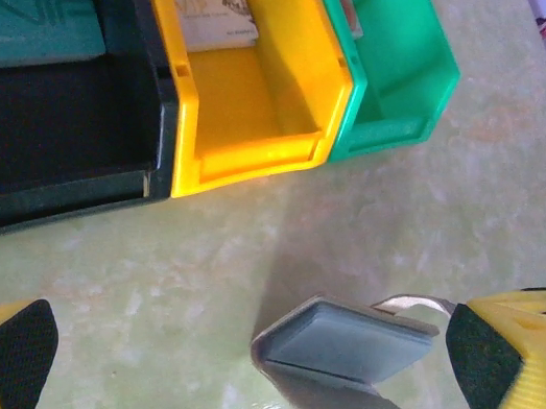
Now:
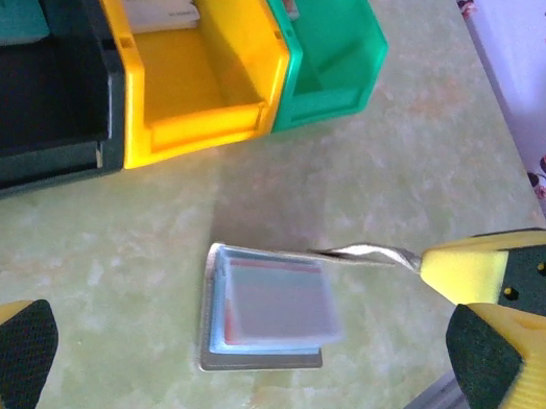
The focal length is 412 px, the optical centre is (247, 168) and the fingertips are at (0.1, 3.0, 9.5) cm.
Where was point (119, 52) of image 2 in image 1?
[174, 81]
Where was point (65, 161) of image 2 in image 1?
[111, 189]
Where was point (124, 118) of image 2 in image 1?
[174, 148]
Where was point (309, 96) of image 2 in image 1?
[370, 125]
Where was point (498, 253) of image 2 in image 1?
out of view
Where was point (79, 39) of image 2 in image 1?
[135, 61]
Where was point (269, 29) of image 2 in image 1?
[333, 56]
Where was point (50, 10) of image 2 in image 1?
[108, 29]
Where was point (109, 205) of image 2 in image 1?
[153, 231]
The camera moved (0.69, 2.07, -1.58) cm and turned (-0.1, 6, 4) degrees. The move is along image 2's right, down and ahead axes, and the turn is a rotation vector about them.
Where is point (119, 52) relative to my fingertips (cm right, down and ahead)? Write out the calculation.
Match in image 1: (174, 81)
Lens distortion: small
With the camera's turn undone = (174, 81) rotated by (0.1, -6, -4) degrees = (122, 85)
Parallax in y = 85 - 52 = 33 px
Pixels from centre = 85 - 168 = -83 px
Depth = (focal length · move down - pixels from centre · move ahead) / parallax = (412 · 2.07 - (-83) · (-1.58)) / 33 = (852.84 - 131.14) / 33 = 721.7 / 33 = 21.9 cm
Right of the camera = (x - centre x) · depth / focal length = (119 - 247) · 21.9 / 412 = -6.8 cm
Down from the camera = (y - centre y) · depth / focal length = (52 - 168) · 21.9 / 412 = -6.2 cm
From the fingertips = (right, down, depth) - fingertips = (-6.8, -6.2, 21.9) - (0.1, 3.0, 9.5) = (-6.9, -9.2, 12.4) cm
Is that point where the fingertips would close? no
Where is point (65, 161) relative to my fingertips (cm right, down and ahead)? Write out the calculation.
Match in image 1: (111, 189)
Lens distortion: small
With the camera's turn undone = (111, 189) rotated by (0.1, -6, -4) degrees = (63, 201)
Parallax in y = 201 - 161 = 40 px
Pixels from centre = 201 - 168 = 33 px
Depth = (focal length · move down - pixels from centre · move ahead) / parallax = (412 · 2.07 - 33 · (-1.58)) / 40 = (852.84 - (-52.14)) / 40 = 904.98 / 40 = 22.6 cm
Right of the camera = (x - centre x) · depth / focal length = (65 - 247) · 22.6 / 412 = -10.0 cm
Down from the camera = (y - centre y) · depth / focal length = (161 - 168) · 22.6 / 412 = -0.4 cm
From the fingertips = (right, down, depth) - fingertips = (-10.0, -0.4, 22.6) - (0.1, 3.0, 9.5) = (-10.1, -3.4, 13.1) cm
Is that point where the fingertips would close? no
